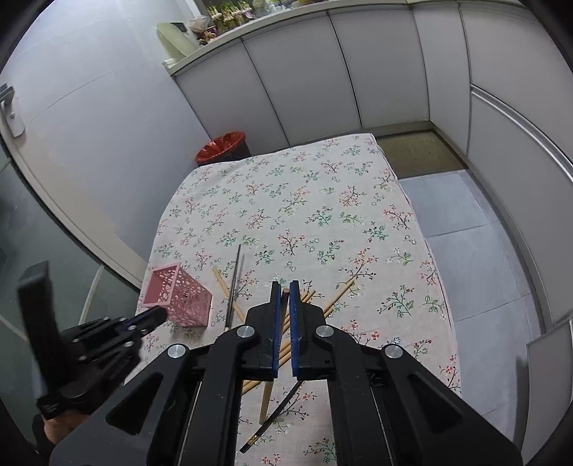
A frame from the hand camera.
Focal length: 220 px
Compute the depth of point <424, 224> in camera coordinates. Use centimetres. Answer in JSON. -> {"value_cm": 65.4}
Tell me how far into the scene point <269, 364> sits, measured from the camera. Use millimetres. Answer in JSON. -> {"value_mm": 67}
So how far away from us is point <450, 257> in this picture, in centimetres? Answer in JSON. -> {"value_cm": 54.8}
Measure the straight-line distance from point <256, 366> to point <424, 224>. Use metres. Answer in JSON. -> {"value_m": 0.767}
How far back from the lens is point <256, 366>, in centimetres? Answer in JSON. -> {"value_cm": 6.7}
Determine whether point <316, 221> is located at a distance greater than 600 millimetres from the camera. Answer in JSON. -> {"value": false}
